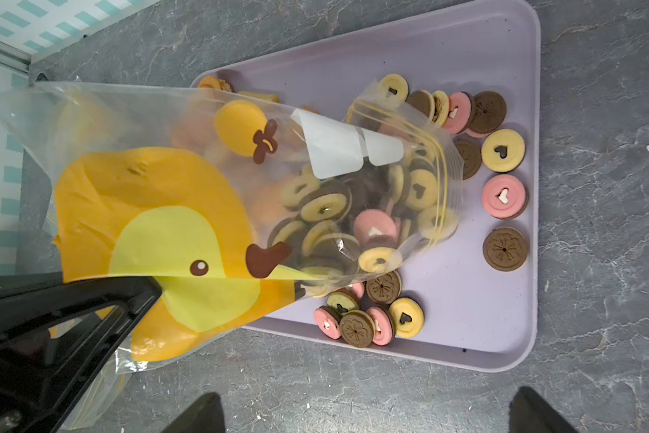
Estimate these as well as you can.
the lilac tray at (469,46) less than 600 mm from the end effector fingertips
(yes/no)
Yes

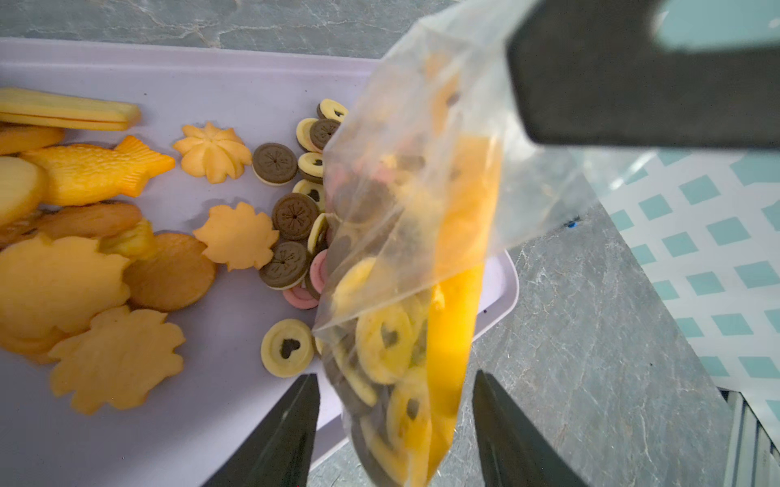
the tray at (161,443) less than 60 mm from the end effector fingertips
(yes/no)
No

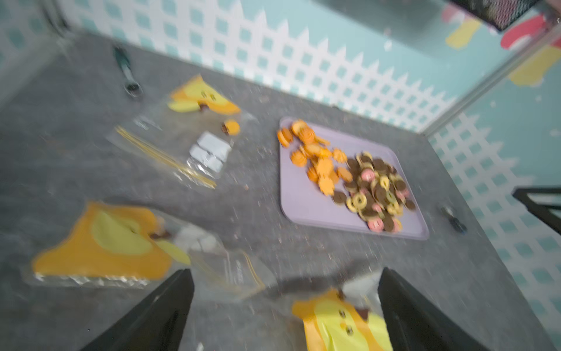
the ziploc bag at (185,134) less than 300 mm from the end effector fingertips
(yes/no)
No

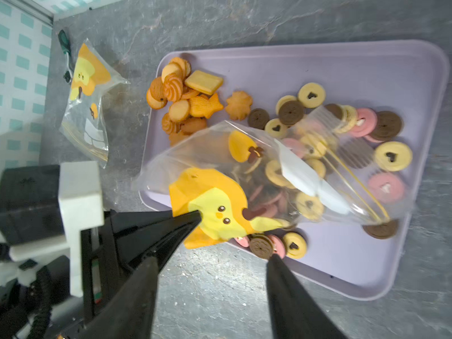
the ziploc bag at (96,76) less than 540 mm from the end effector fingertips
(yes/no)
Yes

